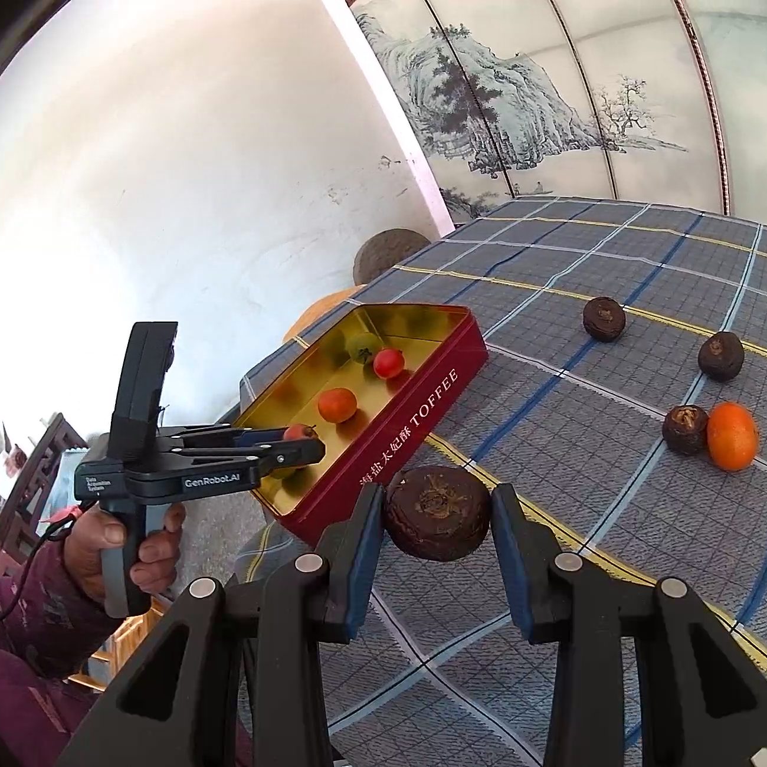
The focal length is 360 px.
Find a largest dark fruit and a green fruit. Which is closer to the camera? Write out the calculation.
Largest dark fruit: pixel (437, 517), depth ~ 10.4 cm
Green fruit: pixel (365, 344), depth ~ 38.3 cm
Comparison: 10.4 < 38.3
Closer to the camera: largest dark fruit
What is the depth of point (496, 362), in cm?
32.6
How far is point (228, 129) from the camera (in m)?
1.05
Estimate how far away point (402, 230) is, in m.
1.67
